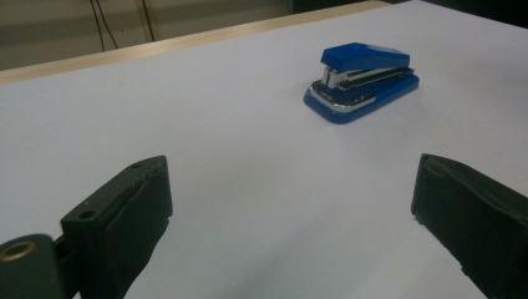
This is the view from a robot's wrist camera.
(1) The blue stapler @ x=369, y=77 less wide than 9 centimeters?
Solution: yes
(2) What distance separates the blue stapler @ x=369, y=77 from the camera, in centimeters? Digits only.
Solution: 26.3
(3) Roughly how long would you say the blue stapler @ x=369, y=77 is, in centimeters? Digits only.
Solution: 11.6
